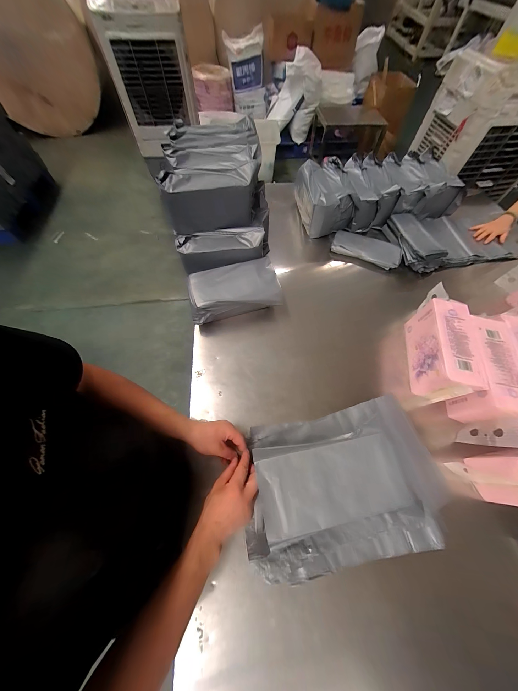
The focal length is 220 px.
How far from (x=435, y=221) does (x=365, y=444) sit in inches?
41.83

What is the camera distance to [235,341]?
0.671m

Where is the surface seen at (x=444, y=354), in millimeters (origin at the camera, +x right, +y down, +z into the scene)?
(445, 23, 521)

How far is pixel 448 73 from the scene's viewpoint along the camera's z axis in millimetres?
1181

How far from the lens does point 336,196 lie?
0.805 metres

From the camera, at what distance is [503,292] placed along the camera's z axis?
2.637ft

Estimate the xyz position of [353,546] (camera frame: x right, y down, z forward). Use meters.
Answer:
(0.189, 0.401, 0.434)

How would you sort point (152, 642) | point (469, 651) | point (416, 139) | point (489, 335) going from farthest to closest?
point (416, 139)
point (469, 651)
point (489, 335)
point (152, 642)

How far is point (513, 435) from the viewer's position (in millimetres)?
458

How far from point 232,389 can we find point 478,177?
1.841 metres

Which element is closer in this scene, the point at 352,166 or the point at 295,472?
the point at 295,472

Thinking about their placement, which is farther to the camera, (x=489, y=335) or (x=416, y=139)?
(x=416, y=139)

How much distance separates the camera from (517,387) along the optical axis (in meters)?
0.481

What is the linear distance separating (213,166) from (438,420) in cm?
93.3

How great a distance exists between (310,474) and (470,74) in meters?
2.020

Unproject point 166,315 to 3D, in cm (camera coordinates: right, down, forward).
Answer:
(-72.7, -23.6, 170.8)

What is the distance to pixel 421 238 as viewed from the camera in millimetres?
928

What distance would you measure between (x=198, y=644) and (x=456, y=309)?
2.963 feet

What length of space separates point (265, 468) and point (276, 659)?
30.7 centimetres

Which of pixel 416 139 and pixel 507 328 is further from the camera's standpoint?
pixel 416 139

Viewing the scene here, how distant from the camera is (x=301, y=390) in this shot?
1.993ft

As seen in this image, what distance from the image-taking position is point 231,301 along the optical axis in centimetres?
62.2

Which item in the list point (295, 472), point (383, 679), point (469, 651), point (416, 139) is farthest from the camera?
point (416, 139)
